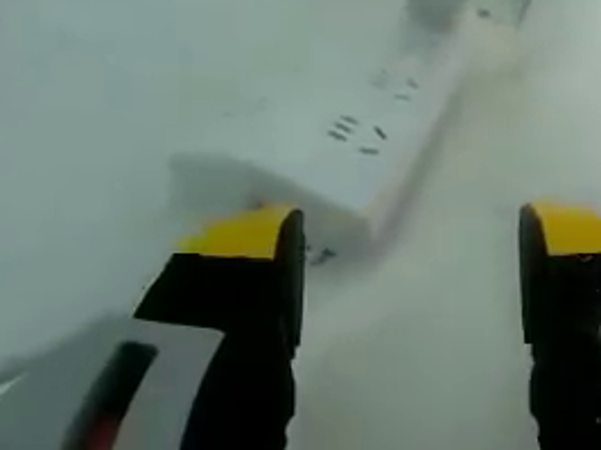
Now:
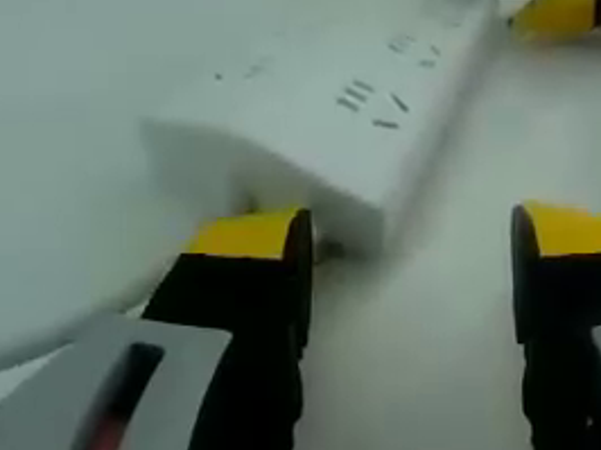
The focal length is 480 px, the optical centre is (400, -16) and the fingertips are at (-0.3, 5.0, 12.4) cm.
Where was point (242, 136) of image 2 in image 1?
[251, 165]
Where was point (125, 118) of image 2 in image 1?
[146, 155]
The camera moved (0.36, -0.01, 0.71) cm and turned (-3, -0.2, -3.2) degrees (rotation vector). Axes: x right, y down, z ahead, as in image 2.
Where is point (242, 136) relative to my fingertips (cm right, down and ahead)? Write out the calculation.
In image 1: (251, 165)
Lens distortion: too large to triangulate
Depth by eye ≈ 11.9 cm
Right of the camera ≈ -4.2 cm
Down from the camera ≈ 4.1 cm
Offset = (right, down, depth) - fingertips = (-4.2, 4.1, 11.9) - (-0.3, 5.0, 12.4) = (-3.9, -0.9, -0.5) cm
Between the fingers? maybe
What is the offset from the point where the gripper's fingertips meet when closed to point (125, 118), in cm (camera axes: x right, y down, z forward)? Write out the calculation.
In image 1: (146, 155)
Lens distortion: too large to triangulate
Depth by eye ≈ 20.1 cm
Right of the camera ≈ -13.5 cm
Down from the camera ≈ 6.6 cm
Offset = (right, down, depth) - fingertips = (-13.5, 6.6, 20.1) - (-0.3, 5.0, 12.4) = (-13.2, 1.6, 7.7) cm
Between the fingers? no
